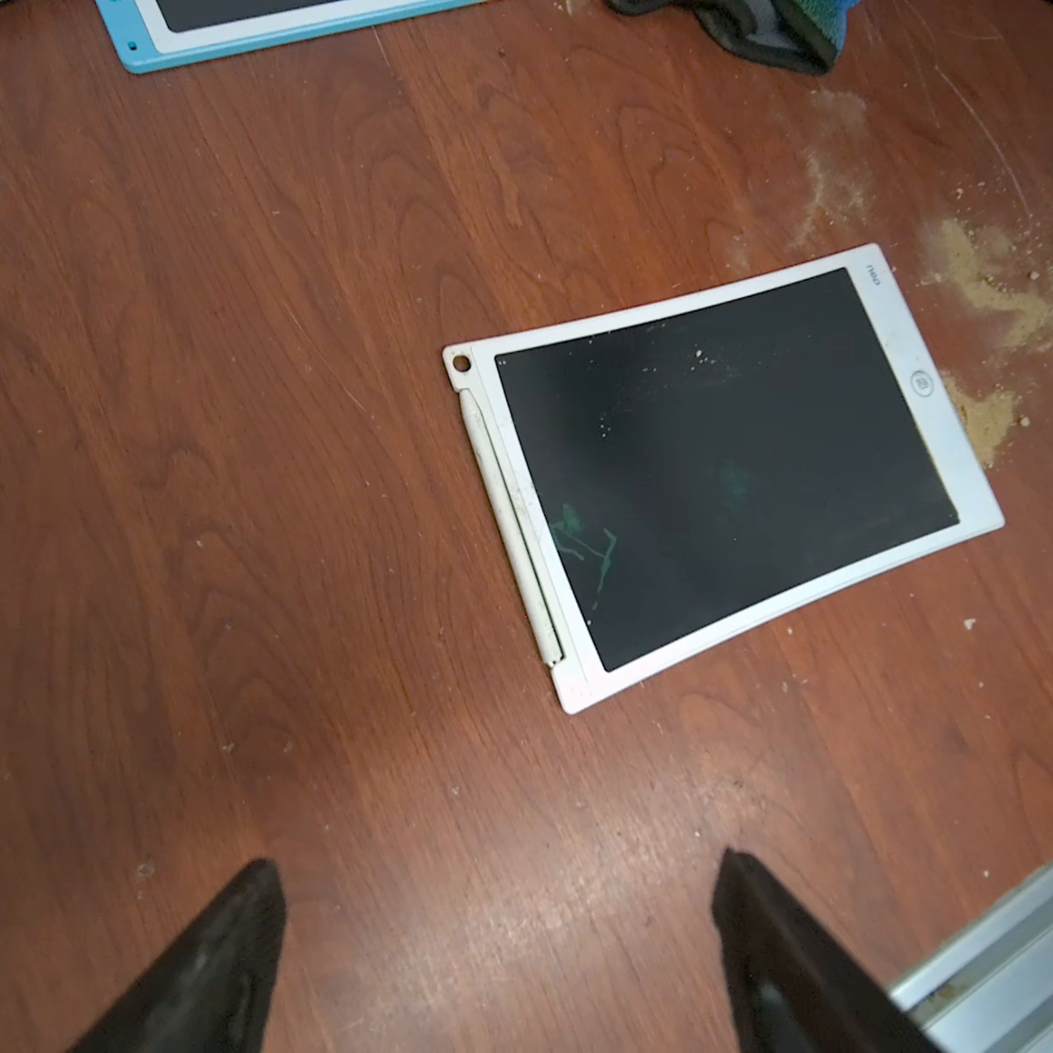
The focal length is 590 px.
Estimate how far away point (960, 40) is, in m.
0.37
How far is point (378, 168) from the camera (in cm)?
28.0
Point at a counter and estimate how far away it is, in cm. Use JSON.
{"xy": [40, 457], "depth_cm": 22.8}
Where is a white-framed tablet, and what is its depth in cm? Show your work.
Location: (725, 475)
Edges: (648, 305), (784, 613)
Size in pixels = sqrt((784 - 648)^2 + (613 - 305)^2) = 337 px
Actual size: about 15.1 cm
Distance = focal length * actual size / size in pixels = 590 * 15.1 / 337 = 26.4 cm
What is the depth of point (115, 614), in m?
0.22
